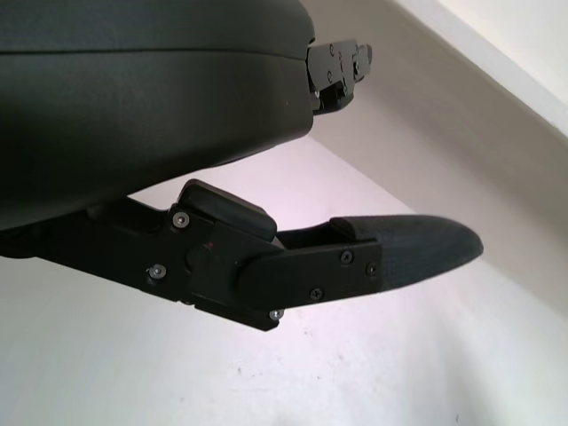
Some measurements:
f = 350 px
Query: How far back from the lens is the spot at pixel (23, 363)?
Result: 0.175 m
